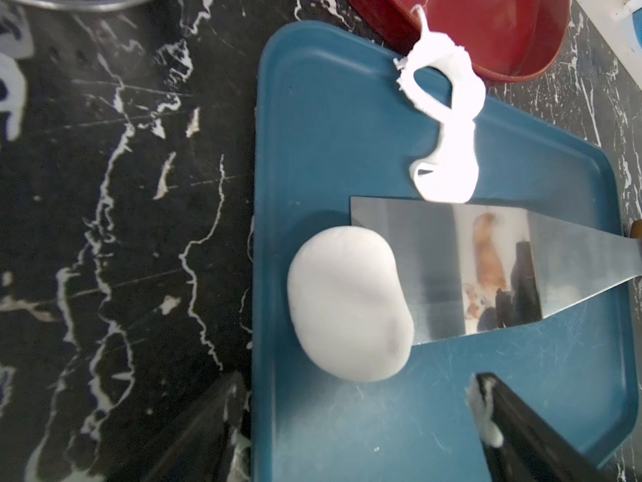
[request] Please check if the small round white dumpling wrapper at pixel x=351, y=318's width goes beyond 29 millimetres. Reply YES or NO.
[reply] YES.
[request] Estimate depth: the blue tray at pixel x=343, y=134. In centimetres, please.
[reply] 14.2 centimetres.
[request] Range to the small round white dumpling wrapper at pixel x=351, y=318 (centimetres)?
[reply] 12.0 centimetres.
